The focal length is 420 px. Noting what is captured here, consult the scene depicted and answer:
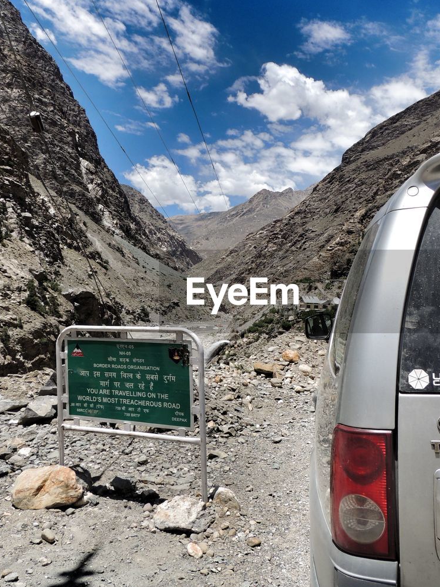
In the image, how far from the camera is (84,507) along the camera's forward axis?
159 inches

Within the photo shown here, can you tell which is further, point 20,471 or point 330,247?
point 330,247

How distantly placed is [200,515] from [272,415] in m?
3.42

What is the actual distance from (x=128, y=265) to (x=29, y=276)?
137 ft

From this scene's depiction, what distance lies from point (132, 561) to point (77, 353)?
6.62 feet

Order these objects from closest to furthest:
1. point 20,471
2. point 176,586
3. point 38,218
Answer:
1. point 176,586
2. point 20,471
3. point 38,218

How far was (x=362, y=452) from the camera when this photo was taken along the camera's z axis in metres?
1.31

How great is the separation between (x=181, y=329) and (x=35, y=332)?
911cm

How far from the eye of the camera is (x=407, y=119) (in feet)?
255

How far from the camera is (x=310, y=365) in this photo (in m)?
9.82

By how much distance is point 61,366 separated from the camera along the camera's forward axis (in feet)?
14.9

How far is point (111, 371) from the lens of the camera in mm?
4294

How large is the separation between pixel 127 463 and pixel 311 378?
5081mm

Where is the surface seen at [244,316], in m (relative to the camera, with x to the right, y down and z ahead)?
(2.16, 1.98, 36.38)

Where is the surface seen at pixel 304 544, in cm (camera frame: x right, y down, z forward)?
(69, 204, 339)

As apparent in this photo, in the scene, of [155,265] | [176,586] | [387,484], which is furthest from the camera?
[155,265]

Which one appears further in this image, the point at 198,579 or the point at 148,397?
the point at 148,397

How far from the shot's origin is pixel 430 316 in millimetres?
1312

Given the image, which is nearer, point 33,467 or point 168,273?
point 33,467

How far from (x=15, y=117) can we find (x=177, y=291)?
33.0m

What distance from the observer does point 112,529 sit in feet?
12.1

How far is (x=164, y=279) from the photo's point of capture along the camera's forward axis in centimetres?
6598

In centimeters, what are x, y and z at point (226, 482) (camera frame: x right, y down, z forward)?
(8, 203, 454)
